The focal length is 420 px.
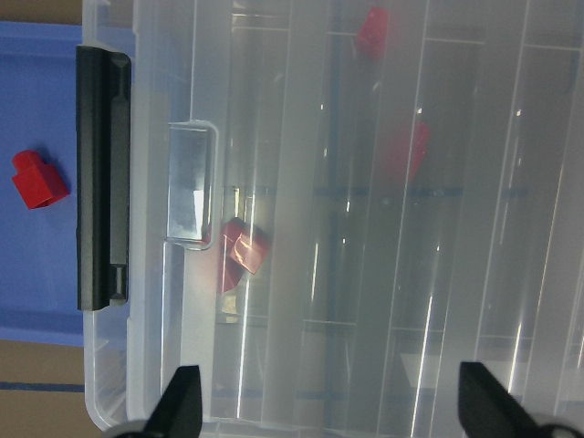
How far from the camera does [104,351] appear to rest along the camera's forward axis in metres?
0.314

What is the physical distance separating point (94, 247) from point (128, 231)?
25mm

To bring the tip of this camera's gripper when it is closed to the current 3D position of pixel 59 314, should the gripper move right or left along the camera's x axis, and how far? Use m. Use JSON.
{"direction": "left", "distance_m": 0.279}

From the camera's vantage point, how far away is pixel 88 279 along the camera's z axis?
293mm

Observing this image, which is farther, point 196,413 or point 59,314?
point 59,314

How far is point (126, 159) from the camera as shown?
29.3 cm

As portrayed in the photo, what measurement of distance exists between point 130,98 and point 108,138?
1.24 inches

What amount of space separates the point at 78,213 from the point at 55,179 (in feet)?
0.637

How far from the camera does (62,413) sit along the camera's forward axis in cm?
50.2

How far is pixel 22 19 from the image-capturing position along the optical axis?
17.10 inches

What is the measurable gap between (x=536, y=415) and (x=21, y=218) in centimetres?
58.0

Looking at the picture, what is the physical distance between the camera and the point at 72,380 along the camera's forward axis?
1.625 feet

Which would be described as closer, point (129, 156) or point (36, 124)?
point (129, 156)

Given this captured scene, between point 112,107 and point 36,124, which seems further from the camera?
point 36,124

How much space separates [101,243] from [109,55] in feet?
0.414

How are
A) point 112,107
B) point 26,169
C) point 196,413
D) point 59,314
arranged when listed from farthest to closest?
point 59,314 → point 26,169 → point 112,107 → point 196,413

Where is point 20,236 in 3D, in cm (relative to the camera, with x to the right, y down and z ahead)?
(-30.6, 1.8, 47.1)

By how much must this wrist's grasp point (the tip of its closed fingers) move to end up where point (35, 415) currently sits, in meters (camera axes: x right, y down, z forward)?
(-0.323, 0.176, 0.344)

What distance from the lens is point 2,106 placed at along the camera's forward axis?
451mm

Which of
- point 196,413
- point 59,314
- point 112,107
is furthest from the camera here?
point 59,314

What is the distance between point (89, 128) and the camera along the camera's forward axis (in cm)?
27.9

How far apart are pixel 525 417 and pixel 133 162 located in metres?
0.276

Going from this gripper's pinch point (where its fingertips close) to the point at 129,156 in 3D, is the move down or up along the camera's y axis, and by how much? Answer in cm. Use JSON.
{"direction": "up", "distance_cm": 10.2}

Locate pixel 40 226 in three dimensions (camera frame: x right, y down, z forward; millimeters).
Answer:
(-281, 7, 468)

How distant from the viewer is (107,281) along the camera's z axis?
11.81 inches

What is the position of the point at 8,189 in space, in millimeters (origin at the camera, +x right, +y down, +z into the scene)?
(-315, -35, 465)

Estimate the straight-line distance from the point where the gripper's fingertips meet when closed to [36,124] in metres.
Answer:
0.441
